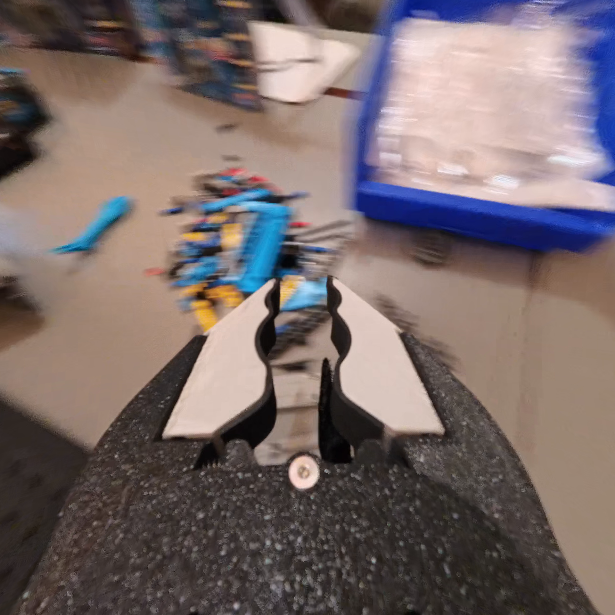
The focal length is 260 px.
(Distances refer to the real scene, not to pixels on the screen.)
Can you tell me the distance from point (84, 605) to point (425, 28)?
1.412 feet

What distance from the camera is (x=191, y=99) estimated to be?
1.280 ft

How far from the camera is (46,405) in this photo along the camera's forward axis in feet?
0.730

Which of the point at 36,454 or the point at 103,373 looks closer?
the point at 36,454

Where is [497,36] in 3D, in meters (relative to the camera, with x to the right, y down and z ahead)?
(0.184, -0.263, 0.251)

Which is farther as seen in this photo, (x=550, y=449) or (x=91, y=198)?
(x=91, y=198)

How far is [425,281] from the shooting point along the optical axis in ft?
0.807

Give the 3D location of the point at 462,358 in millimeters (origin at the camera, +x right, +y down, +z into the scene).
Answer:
(129, 43, 215)

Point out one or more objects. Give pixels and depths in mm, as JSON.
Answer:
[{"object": "blue bin", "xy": [466, 216], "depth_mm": 219}]

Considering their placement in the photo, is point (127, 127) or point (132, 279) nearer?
point (132, 279)

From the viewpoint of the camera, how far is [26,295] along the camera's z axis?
26.8cm

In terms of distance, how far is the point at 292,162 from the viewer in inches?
12.71

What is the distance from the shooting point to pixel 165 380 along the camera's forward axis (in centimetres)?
7.6

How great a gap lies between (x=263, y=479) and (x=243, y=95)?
45.6 centimetres

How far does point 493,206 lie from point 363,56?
374 millimetres

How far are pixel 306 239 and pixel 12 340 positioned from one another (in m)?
0.303

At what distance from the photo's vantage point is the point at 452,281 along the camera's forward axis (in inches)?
9.61

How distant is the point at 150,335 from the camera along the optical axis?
24.3 centimetres
